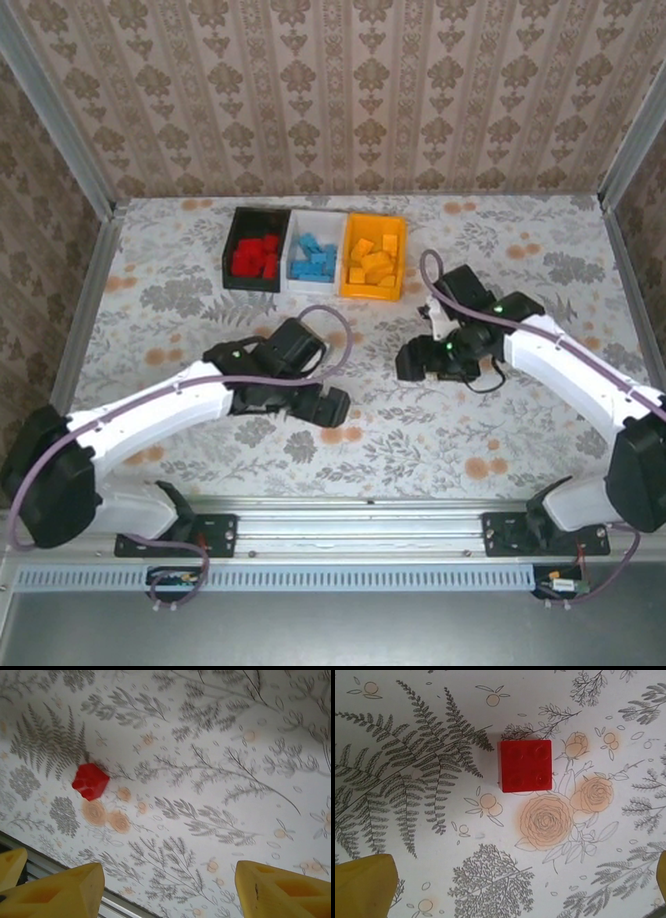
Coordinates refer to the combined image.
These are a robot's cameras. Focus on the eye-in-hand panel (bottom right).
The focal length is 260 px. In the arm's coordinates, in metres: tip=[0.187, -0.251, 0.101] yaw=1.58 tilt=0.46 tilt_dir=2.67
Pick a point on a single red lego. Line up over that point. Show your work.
Single red lego: at (524, 765)
Going straight down, the gripper lands at: (497, 812)
Gap right in the image ~ 0.015 m
Gap up in the image ~ 0.033 m
Image right, in the arm's axes = (cos(yaw), sin(yaw)) = (cos(1.58), sin(1.58)) = (-0.009, 1.000)
Image up, in the arm's axes = (-sin(yaw), cos(yaw)) = (-1.000, -0.009)
Move = gap right * image right + gap up * image up = 0.015 * (-0.009, 1.000) + 0.033 * (-1.000, -0.009) = (-0.033, 0.015) m
Target = tip + move = (0.187, -0.251) + (-0.033, 0.015) = (0.154, -0.236) m
Length of the move = sqrt((-0.033)**2 + 0.015**2) = 0.036 m
Lined up already (within 0.02 m)? 0.036 >= 0.02, so no
